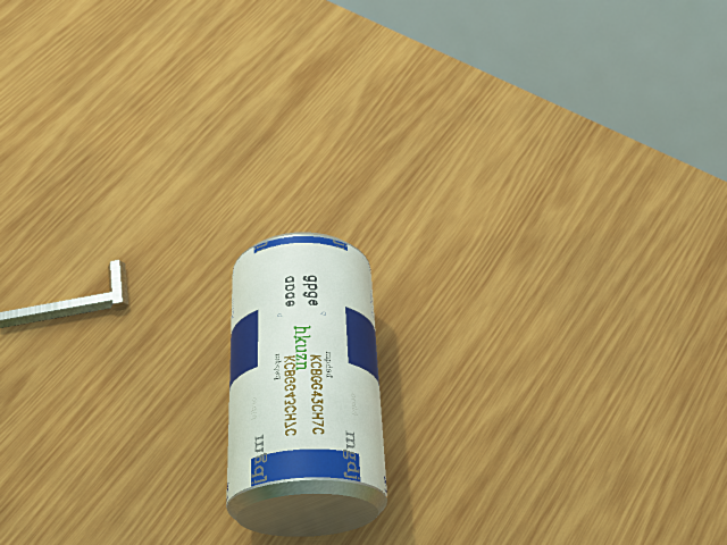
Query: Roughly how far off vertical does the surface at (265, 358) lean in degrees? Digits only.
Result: 64
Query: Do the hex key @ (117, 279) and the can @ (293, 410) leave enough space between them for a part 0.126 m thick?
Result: no
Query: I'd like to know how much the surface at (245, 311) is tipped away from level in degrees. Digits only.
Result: 46
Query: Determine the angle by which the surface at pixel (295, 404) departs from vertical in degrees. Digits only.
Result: 87
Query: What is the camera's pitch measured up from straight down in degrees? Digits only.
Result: 32
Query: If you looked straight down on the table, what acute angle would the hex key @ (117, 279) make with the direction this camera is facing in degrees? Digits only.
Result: 80
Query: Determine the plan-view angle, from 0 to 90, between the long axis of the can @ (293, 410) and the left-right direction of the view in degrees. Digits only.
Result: 87
